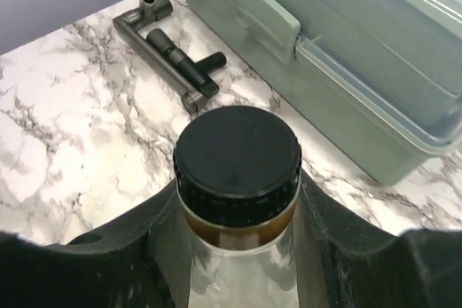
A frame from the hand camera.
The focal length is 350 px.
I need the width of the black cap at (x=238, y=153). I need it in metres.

about 0.035m

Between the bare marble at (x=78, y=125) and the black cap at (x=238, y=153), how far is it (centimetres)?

about 36.5cm

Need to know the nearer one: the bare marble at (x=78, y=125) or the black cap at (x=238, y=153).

the black cap

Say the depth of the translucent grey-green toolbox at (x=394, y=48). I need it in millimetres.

about 287mm

